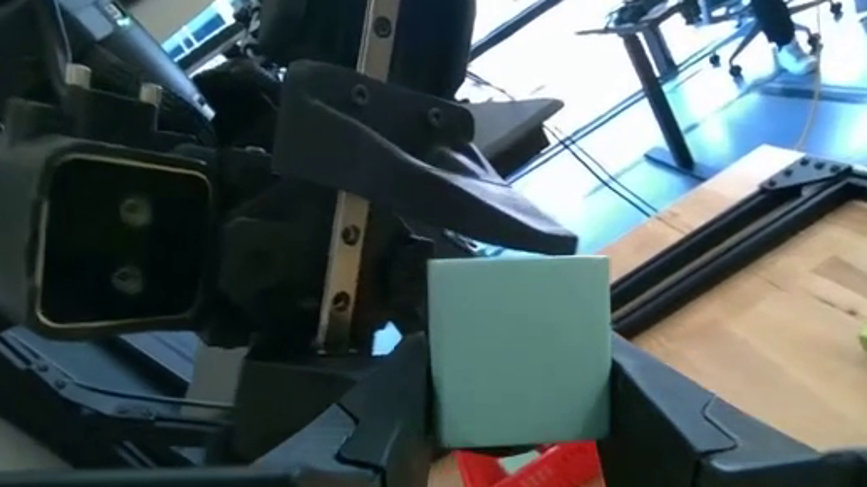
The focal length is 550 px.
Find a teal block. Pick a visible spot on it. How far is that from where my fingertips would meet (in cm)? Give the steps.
Where the fingertips would meet: pixel (512, 357), depth: about 10.9 cm
Teal block: pixel (520, 309), depth: about 8.9 cm
Ahead = object depth - fingertip depth = 8.9 - 10.9 = -2.0 cm
Right of the fingertips: about -0.1 cm
Down from the fingertips: about -1.1 cm
Distance = sqrt(ahead^2 + right^2 + down^2) = sqrt((-2.0)^2 + (-0.1)^2 + (-1.1)^2) = 2.3 cm
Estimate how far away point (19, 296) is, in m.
0.13
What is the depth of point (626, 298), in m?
0.58
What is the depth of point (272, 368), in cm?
14.7
